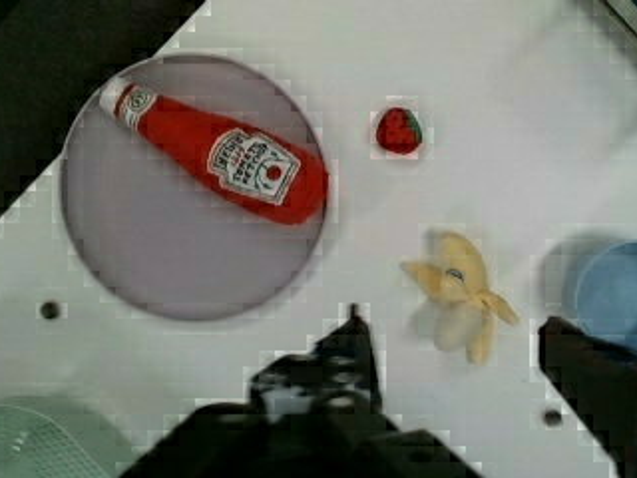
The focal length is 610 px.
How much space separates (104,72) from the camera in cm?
130.1

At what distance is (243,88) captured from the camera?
57.4 centimetres

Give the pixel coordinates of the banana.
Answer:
[458,293]

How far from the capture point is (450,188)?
576 millimetres

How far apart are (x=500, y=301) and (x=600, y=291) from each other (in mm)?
94

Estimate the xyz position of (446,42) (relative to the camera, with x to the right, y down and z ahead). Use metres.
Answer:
(0.121, -0.185, 0.574)

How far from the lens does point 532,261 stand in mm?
574

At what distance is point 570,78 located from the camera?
57.4 centimetres

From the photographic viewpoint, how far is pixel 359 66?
575 millimetres

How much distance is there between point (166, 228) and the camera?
0.575 metres

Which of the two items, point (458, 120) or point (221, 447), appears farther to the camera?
point (458, 120)

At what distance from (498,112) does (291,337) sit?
288 mm

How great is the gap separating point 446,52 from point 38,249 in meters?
0.423

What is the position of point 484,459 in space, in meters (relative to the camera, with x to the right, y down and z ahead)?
(0.157, 0.208, 0.577)

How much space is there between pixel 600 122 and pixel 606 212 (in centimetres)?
8.5

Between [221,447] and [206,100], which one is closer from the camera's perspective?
[221,447]

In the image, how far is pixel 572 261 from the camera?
574mm
